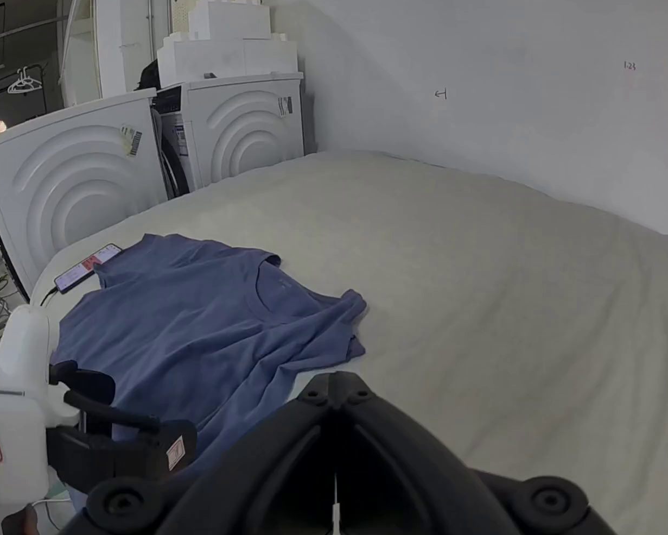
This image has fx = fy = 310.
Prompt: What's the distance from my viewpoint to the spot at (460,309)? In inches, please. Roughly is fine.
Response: approx. 15 in

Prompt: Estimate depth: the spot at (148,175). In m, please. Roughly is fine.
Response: approx. 0.83 m

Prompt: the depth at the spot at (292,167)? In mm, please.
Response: approx. 984 mm

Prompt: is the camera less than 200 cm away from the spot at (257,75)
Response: yes

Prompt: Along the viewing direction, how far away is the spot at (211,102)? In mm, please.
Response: approx. 901 mm

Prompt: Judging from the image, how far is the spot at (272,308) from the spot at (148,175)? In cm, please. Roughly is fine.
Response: approx. 75 cm

